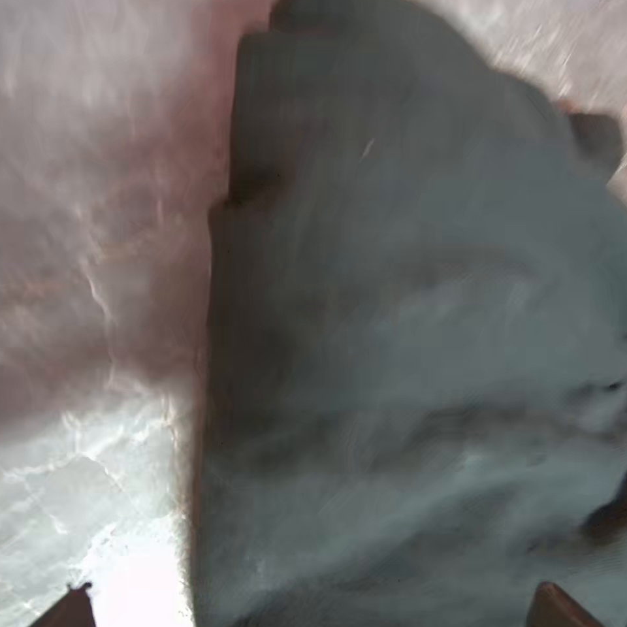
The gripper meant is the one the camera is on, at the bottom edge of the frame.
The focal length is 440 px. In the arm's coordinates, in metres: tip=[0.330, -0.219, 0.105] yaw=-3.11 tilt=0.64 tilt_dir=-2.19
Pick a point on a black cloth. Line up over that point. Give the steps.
Black cloth: at (480, 282)
Spot straight below the gripper: (210, 501)
Offset right in the picture ≈ 0.068 m
Offset up in the picture ≈ 0.075 m
Picture right, in the arm's axes = (cos(yaw), sin(yaw)) = (cos(-3.11), sin(-3.11)) = (-1.000, -0.032)
Picture up, in the arm's axes = (-sin(yaw), cos(yaw)) = (0.032, -1.000)
Move = offset right · picture right + offset up · picture up = 0.068 · (-1.000, -0.032) + 0.075 · (0.032, -1.000) = (-0.066, -0.077) m
New position = tip + move = (0.330, -0.219) + (-0.066, -0.077) = (0.264, -0.296) m
Distance to move = √((-0.066)² + (-0.077)²) = 0.101 m
Lined up before the move (within 0.02 m)? 0.101 ≥ 0.02, so no
